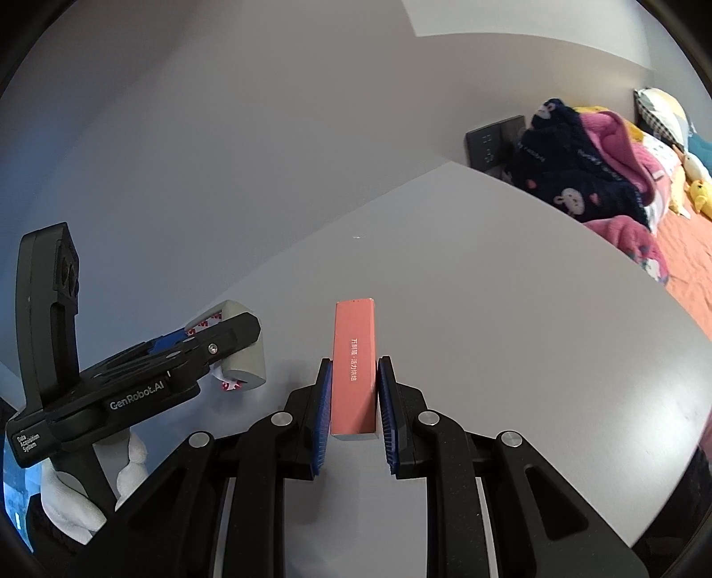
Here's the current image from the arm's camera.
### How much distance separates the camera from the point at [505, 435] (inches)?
About 2.5 in.

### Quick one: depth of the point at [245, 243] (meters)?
It's roughly 0.342 m from the lens.

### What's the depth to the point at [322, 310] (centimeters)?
About 27.9 cm.

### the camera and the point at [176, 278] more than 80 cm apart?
no

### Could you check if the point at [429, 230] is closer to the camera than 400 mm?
yes

